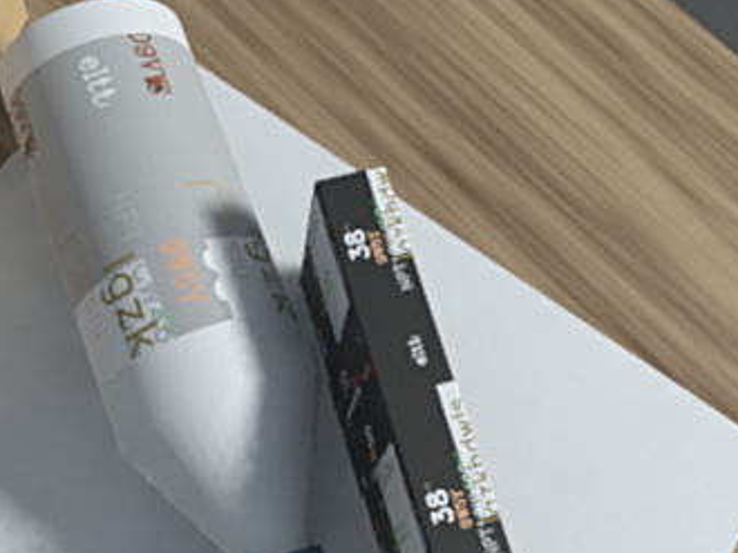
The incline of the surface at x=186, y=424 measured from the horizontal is 36 degrees.
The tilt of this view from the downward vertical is 22 degrees.
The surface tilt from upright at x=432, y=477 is 90 degrees.
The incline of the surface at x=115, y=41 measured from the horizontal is 11 degrees.
